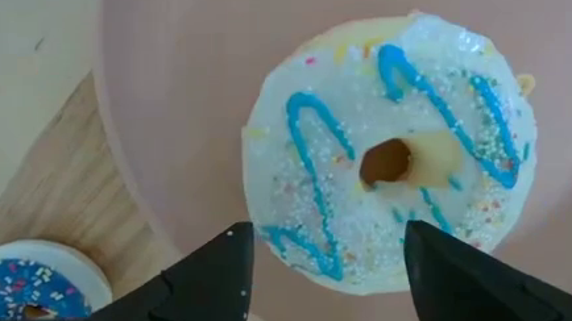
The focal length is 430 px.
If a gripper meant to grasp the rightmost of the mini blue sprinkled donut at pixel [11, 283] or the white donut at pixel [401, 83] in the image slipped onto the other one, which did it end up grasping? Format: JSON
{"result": "the mini blue sprinkled donut"}
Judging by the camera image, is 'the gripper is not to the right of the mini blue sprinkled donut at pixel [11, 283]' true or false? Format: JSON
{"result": "false"}
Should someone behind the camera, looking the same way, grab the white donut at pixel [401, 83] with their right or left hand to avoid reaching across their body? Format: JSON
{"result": "right"}
